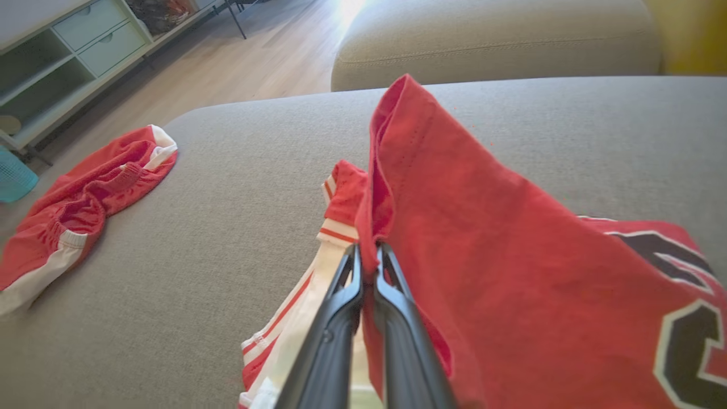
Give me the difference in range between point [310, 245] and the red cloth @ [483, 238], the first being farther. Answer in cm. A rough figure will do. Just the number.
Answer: 8
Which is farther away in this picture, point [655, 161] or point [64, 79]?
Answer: point [64, 79]
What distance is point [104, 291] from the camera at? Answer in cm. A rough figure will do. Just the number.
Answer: 26
